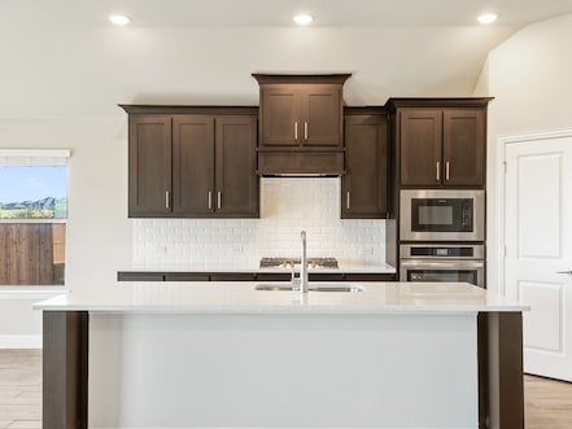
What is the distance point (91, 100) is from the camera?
531 cm

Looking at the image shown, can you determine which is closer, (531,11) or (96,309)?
(96,309)

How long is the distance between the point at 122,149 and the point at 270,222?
1.71 metres

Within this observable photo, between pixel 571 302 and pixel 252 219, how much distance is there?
9.91ft

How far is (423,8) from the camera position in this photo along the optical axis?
4110mm

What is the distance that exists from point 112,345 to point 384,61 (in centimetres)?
344

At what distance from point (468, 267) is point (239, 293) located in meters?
2.62

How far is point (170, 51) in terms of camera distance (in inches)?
188

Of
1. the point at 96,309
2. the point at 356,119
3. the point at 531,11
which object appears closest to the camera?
the point at 96,309

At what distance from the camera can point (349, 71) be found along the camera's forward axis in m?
4.97

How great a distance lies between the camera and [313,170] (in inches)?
196

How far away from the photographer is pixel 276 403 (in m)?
2.99

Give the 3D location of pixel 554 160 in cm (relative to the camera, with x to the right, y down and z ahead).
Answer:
(221, -45, 431)

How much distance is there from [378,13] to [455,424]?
308cm

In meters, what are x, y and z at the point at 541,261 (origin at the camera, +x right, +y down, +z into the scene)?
(2.15, 0.39, 4.37)

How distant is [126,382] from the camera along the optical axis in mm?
2999

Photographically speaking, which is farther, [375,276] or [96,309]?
[375,276]

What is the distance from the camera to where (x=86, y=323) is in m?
3.02

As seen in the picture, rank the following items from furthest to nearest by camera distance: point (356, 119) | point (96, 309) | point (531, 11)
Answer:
point (356, 119), point (531, 11), point (96, 309)

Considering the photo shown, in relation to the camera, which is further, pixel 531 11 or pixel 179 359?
pixel 531 11

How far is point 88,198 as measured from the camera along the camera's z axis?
5476 millimetres

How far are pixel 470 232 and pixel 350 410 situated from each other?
8.12 ft

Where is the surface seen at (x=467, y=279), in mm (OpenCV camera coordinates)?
(1682, 601, 4826)
